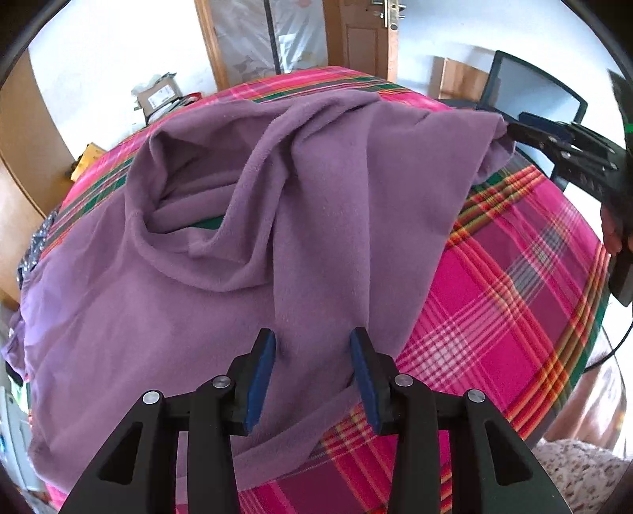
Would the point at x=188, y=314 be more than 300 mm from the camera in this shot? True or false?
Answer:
false
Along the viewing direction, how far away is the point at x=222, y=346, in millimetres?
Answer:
About 125 mm from the camera.
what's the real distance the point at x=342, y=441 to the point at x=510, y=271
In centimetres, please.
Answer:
They're about 16.1 cm apart.
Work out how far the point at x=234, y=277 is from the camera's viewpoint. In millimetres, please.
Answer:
Estimated at 135 mm.
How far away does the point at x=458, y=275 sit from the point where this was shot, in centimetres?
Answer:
Maybe 14.2 cm.
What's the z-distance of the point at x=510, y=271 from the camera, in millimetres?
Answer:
Its depth is about 139 mm.
